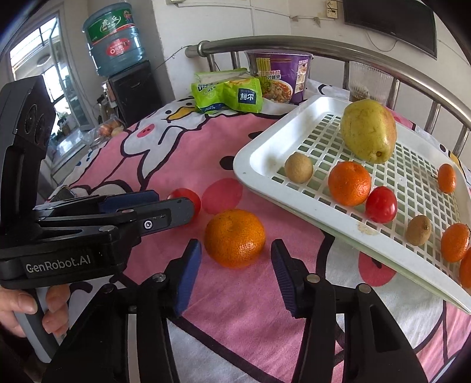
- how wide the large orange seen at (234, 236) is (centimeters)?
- A gripper closing on the large orange seen at (234, 236) needs an opening of about 3.9 centimeters.
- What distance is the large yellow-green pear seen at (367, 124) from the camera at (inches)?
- The camera is separated from the large yellow-green pear seen at (367, 124) by 5.1 inches.
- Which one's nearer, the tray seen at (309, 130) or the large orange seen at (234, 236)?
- Of the tray seen at (309, 130) and the large orange seen at (234, 236), the camera is closer to the large orange.
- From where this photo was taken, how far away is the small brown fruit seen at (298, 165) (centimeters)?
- The small brown fruit seen at (298, 165) appears at a camera distance of 13.8 centimeters.
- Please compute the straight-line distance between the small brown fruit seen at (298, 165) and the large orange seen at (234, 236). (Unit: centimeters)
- In the real scene, the small brown fruit seen at (298, 165) and the large orange seen at (234, 236) are separated by 7.7 centimeters, point to point.
